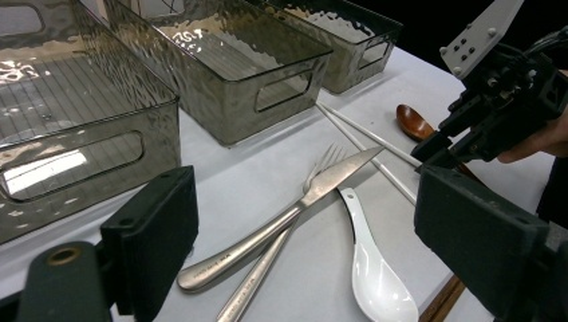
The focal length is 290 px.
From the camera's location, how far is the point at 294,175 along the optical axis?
29.0cm

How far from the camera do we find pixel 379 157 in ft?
1.089

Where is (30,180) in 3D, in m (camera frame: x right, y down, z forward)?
(-0.203, 0.015, 0.231)

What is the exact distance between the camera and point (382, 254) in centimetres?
24.3

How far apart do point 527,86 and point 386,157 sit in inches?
5.53

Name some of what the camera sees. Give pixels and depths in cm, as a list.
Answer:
- white ceramic spoon (374,275): 21.5 cm
- steel knife (295,207): 24.8 cm

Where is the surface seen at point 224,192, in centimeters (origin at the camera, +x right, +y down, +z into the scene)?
(-5.3, 2.8, 26.0)

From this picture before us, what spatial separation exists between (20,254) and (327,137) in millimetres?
286

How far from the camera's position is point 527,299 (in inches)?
2.45

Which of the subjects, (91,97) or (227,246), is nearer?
(227,246)

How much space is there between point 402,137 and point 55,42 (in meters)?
0.446

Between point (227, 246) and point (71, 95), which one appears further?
point (71, 95)

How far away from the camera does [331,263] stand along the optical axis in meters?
0.229

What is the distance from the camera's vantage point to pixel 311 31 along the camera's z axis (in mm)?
387

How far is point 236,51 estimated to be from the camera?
17.51 inches

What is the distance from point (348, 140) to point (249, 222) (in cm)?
16.5

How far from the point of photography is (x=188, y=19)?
0.454 m

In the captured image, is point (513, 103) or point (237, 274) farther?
point (513, 103)
